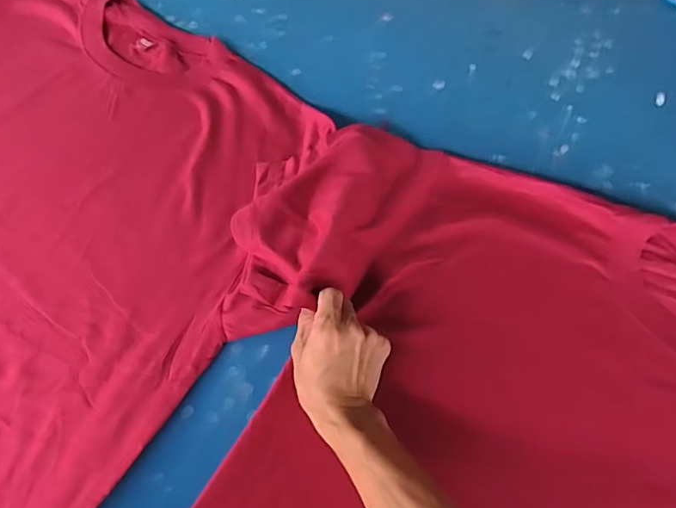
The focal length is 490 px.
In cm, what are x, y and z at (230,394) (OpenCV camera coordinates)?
(-10.2, 13.2, 44.7)

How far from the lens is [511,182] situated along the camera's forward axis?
0.568 meters

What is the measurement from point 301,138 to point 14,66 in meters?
0.375

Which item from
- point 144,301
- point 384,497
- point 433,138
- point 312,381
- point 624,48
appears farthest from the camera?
point 624,48

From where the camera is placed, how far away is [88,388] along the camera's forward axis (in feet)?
1.423

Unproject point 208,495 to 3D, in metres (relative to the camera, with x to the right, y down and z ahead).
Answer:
(-0.106, 0.198, 0.383)

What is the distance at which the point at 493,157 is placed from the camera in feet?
1.943

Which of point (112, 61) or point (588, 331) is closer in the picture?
point (588, 331)

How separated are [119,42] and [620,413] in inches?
27.52

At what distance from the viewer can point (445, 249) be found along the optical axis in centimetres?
52.0

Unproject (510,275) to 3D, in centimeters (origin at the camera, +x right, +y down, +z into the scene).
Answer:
(17.2, 2.3, 51.8)

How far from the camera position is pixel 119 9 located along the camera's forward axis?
0.649 m

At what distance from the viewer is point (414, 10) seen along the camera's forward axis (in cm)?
68.1

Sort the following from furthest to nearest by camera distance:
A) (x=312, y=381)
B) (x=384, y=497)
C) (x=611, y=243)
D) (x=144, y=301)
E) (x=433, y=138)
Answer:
(x=433, y=138)
(x=611, y=243)
(x=144, y=301)
(x=312, y=381)
(x=384, y=497)

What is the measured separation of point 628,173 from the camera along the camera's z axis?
23.05 inches

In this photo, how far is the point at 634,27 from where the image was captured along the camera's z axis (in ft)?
2.269

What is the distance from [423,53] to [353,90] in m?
0.107

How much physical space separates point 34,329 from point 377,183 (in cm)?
37.5

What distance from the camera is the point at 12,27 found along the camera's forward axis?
62.7 centimetres

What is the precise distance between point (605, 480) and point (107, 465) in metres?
0.436

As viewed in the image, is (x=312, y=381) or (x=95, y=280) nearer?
(x=312, y=381)

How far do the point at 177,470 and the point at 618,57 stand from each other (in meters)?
0.699

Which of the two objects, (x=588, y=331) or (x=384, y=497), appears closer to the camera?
(x=384, y=497)
